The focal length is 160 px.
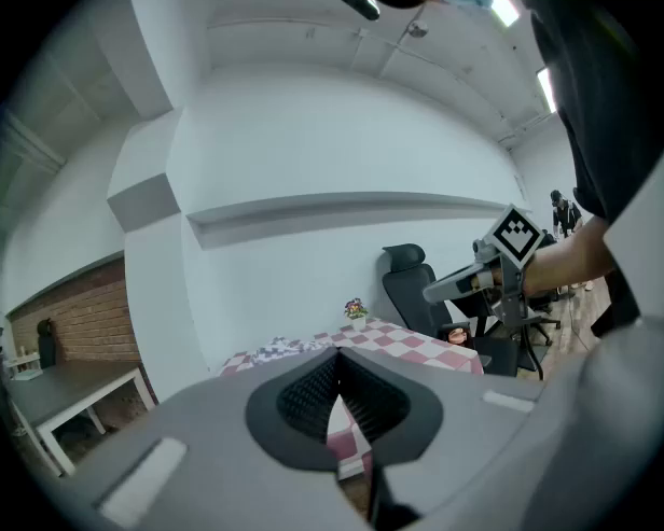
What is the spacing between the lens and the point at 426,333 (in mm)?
791

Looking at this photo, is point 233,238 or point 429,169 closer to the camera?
point 233,238

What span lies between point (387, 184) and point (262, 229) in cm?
80.4

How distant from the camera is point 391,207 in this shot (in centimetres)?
110.1

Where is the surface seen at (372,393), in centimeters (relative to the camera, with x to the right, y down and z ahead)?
(2.1, 6.8, 7.1)

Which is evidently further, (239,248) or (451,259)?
(451,259)

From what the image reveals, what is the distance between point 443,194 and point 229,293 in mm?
1628

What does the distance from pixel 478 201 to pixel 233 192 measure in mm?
2137

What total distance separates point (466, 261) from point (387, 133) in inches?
51.67

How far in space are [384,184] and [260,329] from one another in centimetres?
111.4

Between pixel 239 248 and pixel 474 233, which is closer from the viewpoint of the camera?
pixel 239 248

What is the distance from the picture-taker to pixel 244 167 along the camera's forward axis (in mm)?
726

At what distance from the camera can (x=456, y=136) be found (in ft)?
4.421

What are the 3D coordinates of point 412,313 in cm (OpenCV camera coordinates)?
(43.1, 26.2, 79.8)

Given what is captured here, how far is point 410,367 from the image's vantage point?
74mm

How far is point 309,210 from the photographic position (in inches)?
37.37

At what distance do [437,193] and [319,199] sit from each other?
2.968ft

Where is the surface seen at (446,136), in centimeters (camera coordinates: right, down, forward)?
(125.0, -143.3, 127.0)

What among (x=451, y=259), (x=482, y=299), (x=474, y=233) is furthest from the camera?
(x=474, y=233)

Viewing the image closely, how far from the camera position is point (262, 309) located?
2.706 ft

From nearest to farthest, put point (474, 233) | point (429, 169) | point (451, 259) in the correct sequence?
1. point (429, 169)
2. point (451, 259)
3. point (474, 233)

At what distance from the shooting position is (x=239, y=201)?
0.706 meters

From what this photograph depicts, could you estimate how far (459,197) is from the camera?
1.147 m
